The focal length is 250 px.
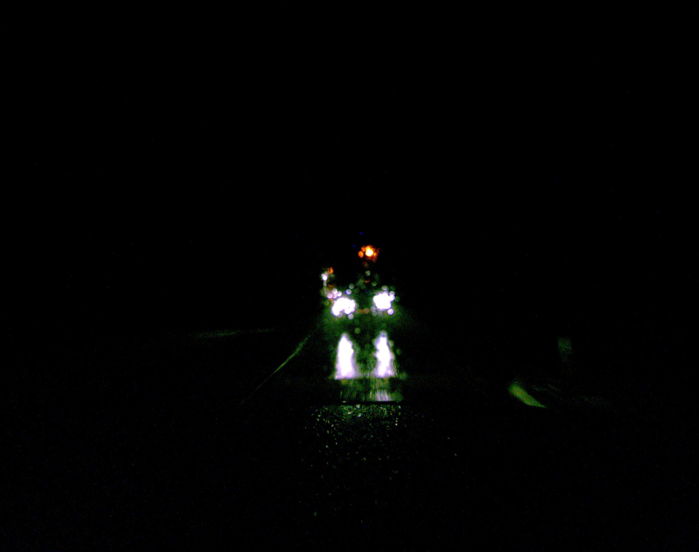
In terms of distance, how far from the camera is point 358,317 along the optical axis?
8905 millimetres

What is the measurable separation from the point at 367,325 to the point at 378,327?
59 centimetres

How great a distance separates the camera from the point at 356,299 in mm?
9805

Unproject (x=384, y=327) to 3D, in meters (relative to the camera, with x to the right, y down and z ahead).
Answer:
(1.20, 1.75, 8.76)

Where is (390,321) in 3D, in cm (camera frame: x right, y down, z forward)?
(161, 176, 1001)

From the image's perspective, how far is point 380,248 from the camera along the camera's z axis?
39313 mm

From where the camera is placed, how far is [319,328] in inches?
344

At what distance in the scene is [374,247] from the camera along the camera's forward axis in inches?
1607

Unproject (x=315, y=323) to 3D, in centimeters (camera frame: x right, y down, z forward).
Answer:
(-141, 177, 967)

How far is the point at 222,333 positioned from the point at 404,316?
7.45 metres

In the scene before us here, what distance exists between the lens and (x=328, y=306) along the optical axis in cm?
1655

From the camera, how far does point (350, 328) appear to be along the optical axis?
9101mm

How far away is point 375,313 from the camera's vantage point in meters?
9.60

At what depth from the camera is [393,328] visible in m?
8.50
